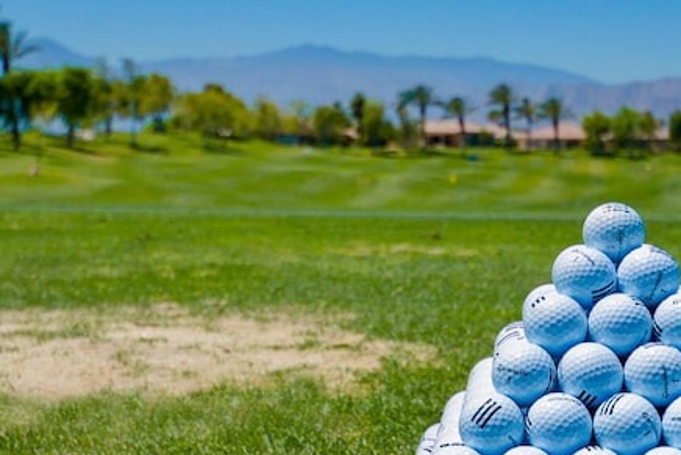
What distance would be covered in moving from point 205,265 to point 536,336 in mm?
13918

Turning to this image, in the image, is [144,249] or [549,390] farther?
[144,249]

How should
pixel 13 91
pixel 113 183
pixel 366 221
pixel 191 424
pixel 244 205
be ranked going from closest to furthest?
pixel 191 424 → pixel 366 221 → pixel 244 205 → pixel 113 183 → pixel 13 91

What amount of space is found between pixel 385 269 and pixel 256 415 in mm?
9437

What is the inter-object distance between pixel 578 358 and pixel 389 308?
8548 millimetres

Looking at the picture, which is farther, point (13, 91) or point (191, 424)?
point (13, 91)

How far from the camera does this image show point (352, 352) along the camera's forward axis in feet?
37.8

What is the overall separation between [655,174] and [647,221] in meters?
20.6

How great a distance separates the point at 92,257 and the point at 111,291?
4.63 meters

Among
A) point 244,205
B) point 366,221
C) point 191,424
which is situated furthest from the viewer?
point 244,205

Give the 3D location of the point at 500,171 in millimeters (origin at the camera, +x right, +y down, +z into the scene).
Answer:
(8187, -2874, 51671)

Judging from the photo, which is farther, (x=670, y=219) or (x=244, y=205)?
(x=244, y=205)

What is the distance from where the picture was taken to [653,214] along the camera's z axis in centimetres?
3252

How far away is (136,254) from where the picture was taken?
20923 mm

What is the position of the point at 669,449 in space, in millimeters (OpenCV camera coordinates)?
(1716, 1158, 5254)

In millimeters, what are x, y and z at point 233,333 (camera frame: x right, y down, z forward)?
(-1342, 1334, 12820)

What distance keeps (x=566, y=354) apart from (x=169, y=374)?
5.87m

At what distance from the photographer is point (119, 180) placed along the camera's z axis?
48966mm

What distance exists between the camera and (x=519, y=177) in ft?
156

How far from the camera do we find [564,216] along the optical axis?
30877 mm

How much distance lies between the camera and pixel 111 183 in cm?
4725

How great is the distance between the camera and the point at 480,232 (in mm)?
24666

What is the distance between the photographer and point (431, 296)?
15.2 m
